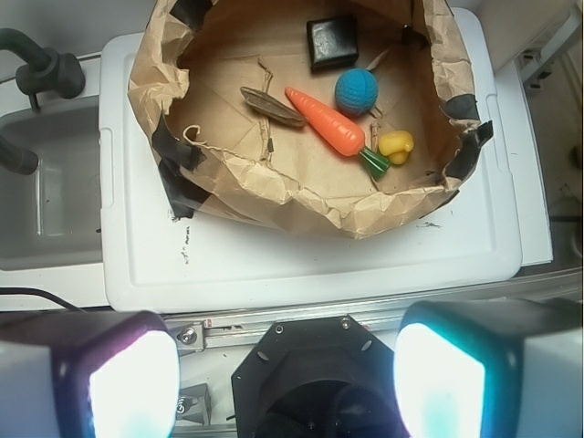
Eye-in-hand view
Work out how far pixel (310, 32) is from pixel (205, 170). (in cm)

19.8 cm

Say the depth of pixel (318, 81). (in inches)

12.1 in

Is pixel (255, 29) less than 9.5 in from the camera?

no

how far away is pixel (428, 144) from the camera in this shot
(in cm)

28.6 cm

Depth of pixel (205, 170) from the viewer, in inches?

8.0 in

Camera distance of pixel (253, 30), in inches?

11.9 in

